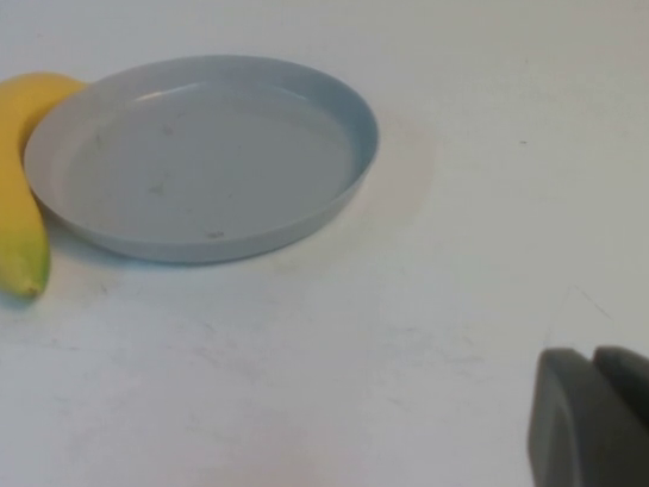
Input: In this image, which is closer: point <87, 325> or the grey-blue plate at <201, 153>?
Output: point <87, 325>
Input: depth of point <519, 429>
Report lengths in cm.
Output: 25.1 cm
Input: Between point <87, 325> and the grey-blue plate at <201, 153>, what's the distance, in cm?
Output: 12.1 cm
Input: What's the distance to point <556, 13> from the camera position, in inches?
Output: 20.5 in
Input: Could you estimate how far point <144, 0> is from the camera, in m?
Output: 0.528 m
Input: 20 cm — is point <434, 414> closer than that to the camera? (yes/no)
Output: no
